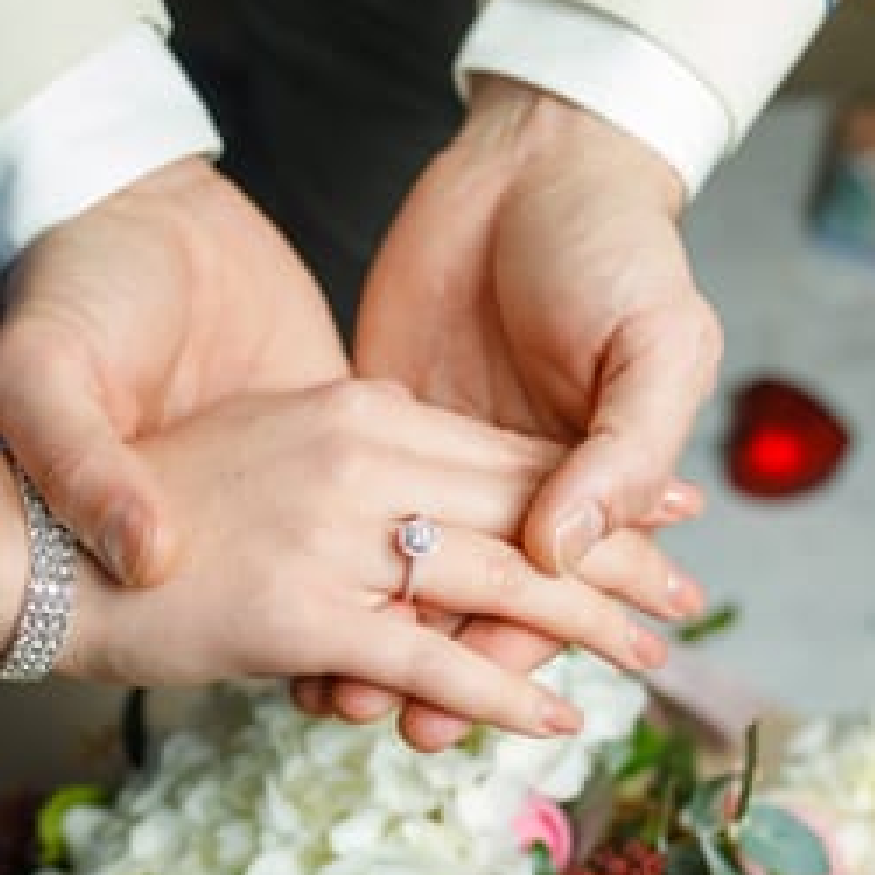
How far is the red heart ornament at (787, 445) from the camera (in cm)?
143.7
